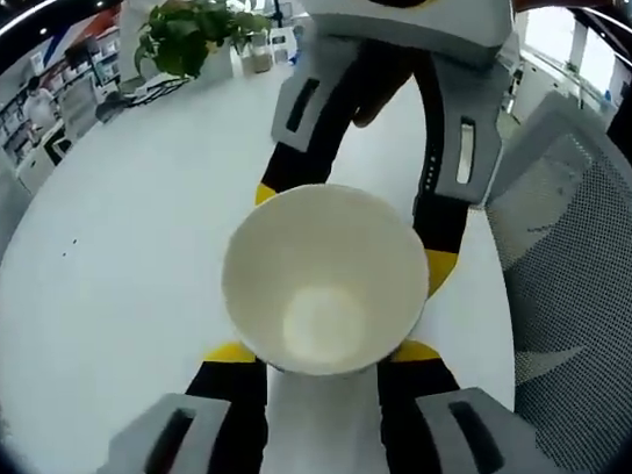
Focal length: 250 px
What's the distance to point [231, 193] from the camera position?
0.281 meters, roughly.
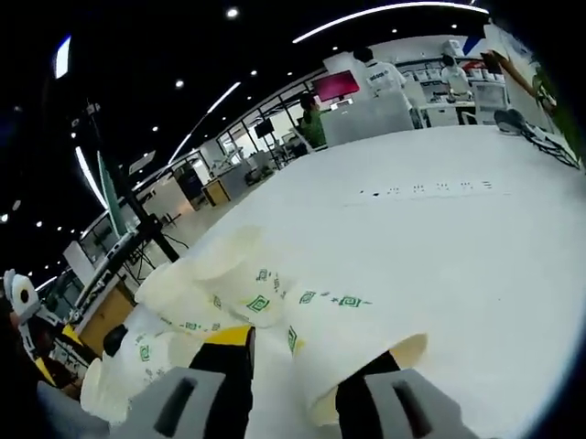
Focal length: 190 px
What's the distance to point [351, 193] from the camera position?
0.360 meters, roughly.
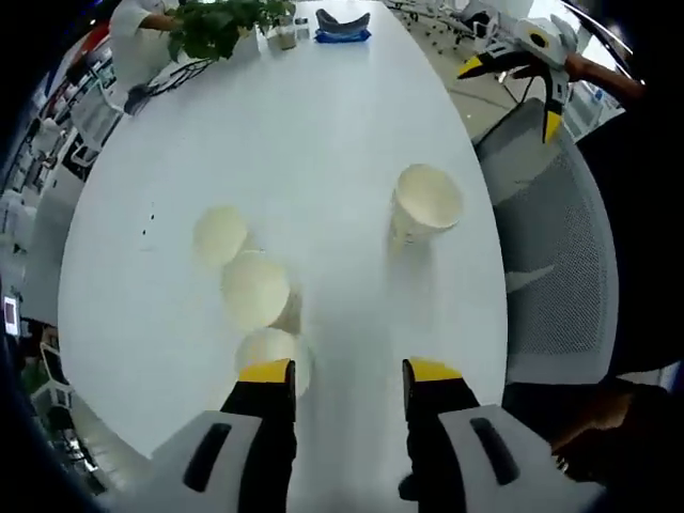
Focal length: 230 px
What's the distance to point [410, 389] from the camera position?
0.080 meters, roughly.
